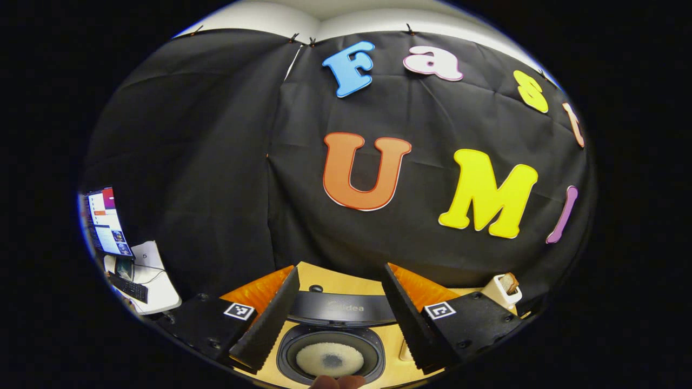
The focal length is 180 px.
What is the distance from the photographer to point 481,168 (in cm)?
38.8

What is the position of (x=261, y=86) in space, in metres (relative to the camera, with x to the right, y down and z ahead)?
(-0.372, -0.561, 0.549)

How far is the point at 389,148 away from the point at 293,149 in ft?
1.288

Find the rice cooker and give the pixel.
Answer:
(330, 346)

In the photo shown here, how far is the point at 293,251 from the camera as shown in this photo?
0.817 metres

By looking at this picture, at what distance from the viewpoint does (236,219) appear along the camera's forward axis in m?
0.673

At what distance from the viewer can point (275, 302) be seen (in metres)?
0.080

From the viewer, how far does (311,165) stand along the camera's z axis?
2.180 feet

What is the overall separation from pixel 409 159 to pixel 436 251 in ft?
1.213

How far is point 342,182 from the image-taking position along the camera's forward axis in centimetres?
62.0

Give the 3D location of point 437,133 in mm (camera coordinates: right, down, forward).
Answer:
(288, -224, 446)

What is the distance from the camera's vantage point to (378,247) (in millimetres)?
593

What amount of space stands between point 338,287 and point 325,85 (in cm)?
96.1

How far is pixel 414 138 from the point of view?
0.490m

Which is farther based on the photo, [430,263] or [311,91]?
[311,91]

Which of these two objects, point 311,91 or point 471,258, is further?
point 311,91

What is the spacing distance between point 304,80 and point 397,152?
0.585 m

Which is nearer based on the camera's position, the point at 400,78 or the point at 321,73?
the point at 400,78
